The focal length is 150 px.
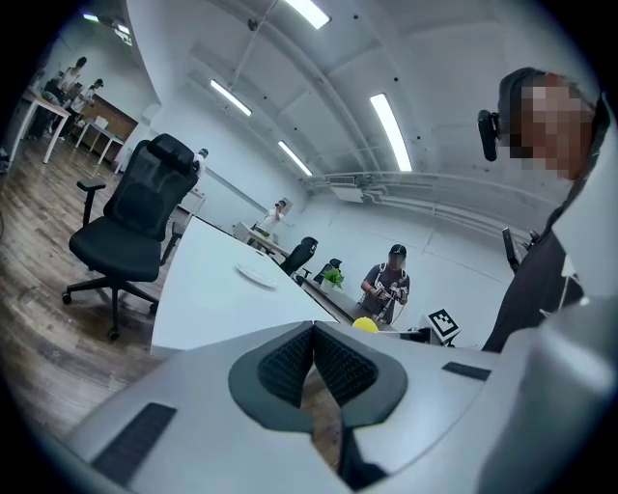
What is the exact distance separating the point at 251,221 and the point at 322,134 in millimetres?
3235

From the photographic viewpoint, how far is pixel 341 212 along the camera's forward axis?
4073 millimetres

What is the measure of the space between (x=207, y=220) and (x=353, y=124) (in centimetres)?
434.3

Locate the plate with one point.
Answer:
(258, 276)

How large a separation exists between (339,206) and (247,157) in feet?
10.330

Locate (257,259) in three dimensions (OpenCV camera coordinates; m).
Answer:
(-0.317, 0.064, 0.816)

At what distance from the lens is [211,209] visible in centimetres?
367.1

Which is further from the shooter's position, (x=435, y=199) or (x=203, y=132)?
(x=203, y=132)

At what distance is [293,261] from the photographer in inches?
70.69

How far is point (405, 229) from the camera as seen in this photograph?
9.070 feet

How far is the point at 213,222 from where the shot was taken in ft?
12.475

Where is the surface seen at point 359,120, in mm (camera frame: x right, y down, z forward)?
(907, -2437, 2170)

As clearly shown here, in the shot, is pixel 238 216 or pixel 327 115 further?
pixel 238 216

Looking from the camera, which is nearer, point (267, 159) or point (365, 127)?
point (365, 127)

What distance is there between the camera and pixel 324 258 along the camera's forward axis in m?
3.711

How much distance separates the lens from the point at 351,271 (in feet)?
10.192

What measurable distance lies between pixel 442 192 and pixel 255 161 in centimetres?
491.9

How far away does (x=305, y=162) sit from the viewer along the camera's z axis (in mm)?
3769
